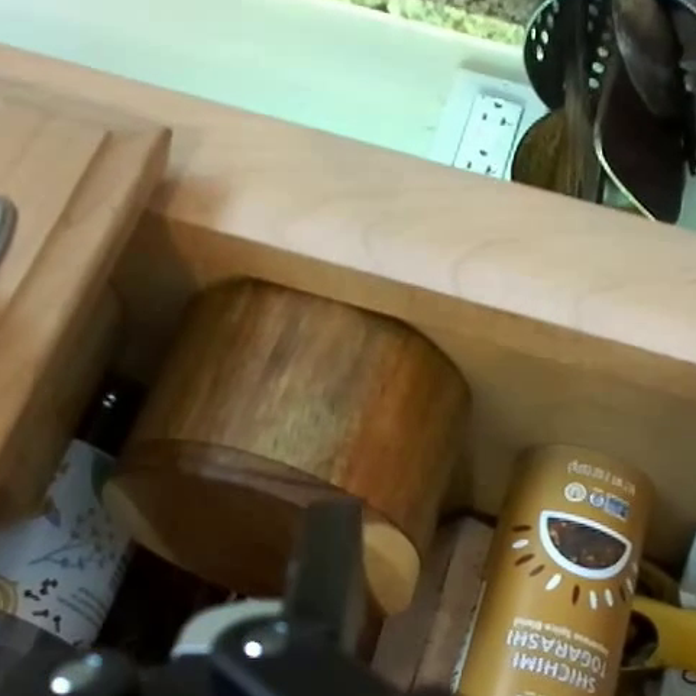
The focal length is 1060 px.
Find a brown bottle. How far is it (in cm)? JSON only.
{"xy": [537, 683], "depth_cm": 30.4}
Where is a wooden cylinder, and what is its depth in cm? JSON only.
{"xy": [311, 397], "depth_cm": 28.2}
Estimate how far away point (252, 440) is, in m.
0.274
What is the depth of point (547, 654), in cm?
30.7
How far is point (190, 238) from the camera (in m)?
0.288
